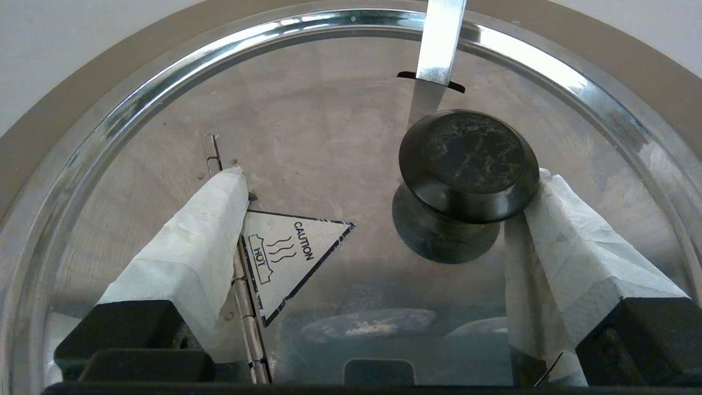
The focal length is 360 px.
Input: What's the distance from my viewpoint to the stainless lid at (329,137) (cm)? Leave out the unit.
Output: 15
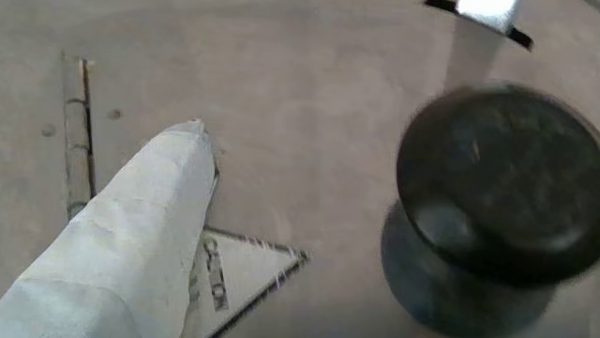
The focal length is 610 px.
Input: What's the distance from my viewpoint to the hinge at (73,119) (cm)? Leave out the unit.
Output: 15
